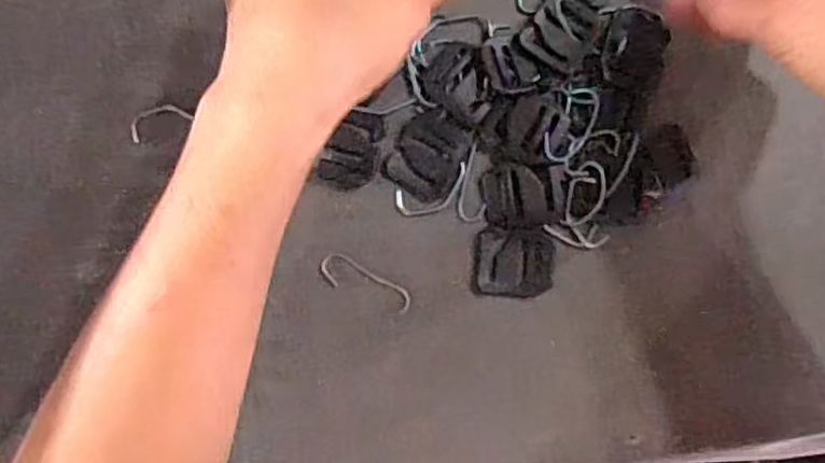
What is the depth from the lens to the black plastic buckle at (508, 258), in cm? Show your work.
Opposite edges: (473, 262), (554, 262)
True size across the view ≈ 3.8 cm
Apparent size = 554 - 473 = 81 px
Focal length ≈ 730 px
Distance from the camera = focal length * true size / apparent size = 730 * 3.8 / 81 = 34.2 cm
